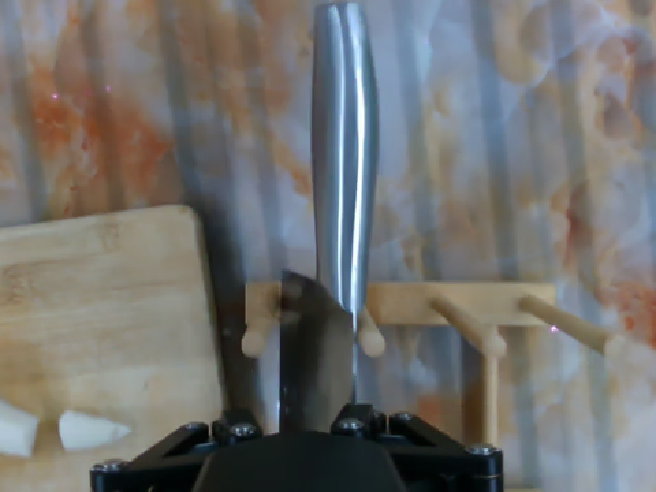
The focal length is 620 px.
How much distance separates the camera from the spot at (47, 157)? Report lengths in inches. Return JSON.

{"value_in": 12.7}

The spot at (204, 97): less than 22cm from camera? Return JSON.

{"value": false}

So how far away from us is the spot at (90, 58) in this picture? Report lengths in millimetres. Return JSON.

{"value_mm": 319}

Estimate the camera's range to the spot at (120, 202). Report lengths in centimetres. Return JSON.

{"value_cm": 32.5}

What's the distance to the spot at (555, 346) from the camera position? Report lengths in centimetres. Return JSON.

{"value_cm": 33.9}

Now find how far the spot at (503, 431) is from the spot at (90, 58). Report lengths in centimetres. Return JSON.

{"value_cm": 29.7}

